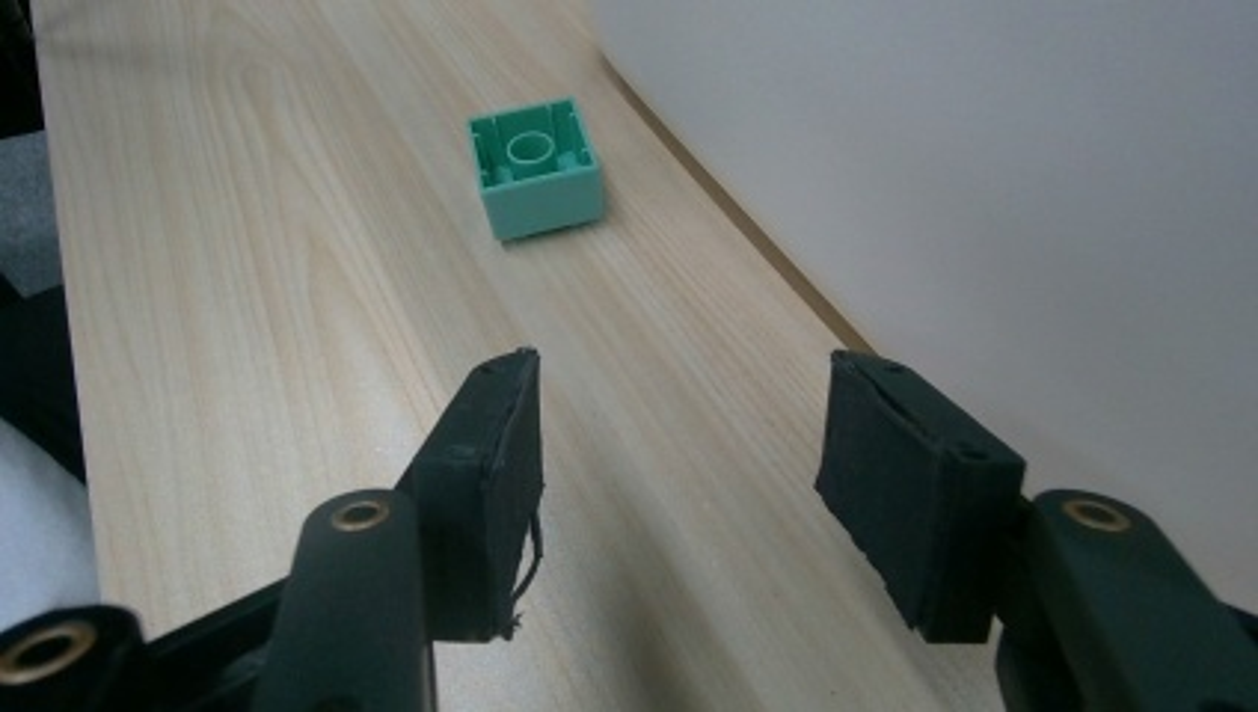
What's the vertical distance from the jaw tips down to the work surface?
3.8 centimeters
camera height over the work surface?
13.7 centimeters
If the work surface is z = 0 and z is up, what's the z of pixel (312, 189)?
0.0 centimeters
